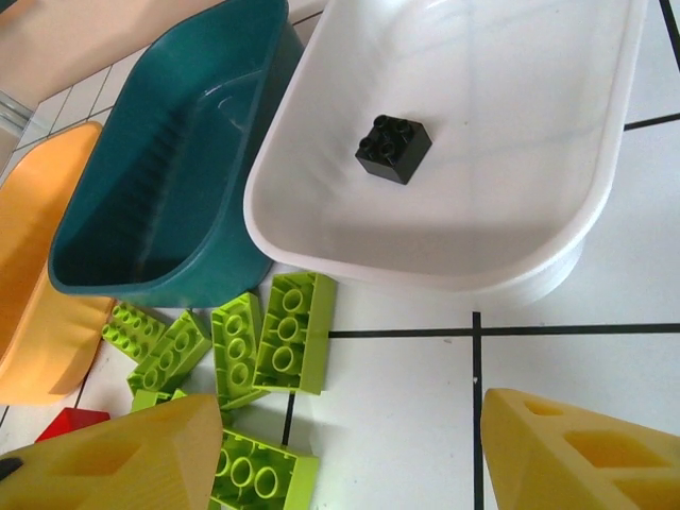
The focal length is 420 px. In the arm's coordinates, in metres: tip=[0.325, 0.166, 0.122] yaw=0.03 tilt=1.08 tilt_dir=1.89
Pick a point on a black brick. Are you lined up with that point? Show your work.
Black brick: at (393, 148)
Spot straight below the gripper: (472, 457)
Error right in the image ≈ -0.007 m
Error up in the image ≈ 0.155 m
Image right, in the arm's axes = (cos(yaw), sin(yaw)) = (cos(0.03), sin(0.03)) = (1.000, 0.030)
Image up, in the arm's axes = (-sin(yaw), cos(yaw)) = (-0.030, 1.000)
Move = error right × image right + error up × image up = -0.007 × (1.000, 0.030) + 0.155 × (-0.030, 1.000) = (-0.012, 0.155) m
New position = tip + move = (0.325, 0.166) + (-0.012, 0.155) = (0.313, 0.321) m
Length of the move = √((-0.012)² + 0.155²) = 0.155 m
Lined up (within 0.02 m)? 0.155 ≥ 0.02, so no
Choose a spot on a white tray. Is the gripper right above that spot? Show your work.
White tray: at (531, 213)
Spot straight below the gripper: (472, 457)
Error right in the image ≈ 0.050 m
Error up in the image ≈ 0.106 m
Image right, in the arm's axes = (cos(yaw), sin(yaw)) = (cos(0.03), sin(0.03)) = (1.000, 0.030)
Image up, in the arm's axes = (-sin(yaw), cos(yaw)) = (-0.030, 1.000)
Move = error right × image right + error up × image up = 0.050 × (1.000, 0.030) + 0.106 × (-0.030, 1.000) = (0.047, 0.107) m
New position = tip + move = (0.325, 0.166) + (0.047, 0.107) = (0.372, 0.273) m
Length of the move = √(0.047² + 0.107²) = 0.117 m
Lined up (within 0.02 m)? 0.117 ≥ 0.02, so no
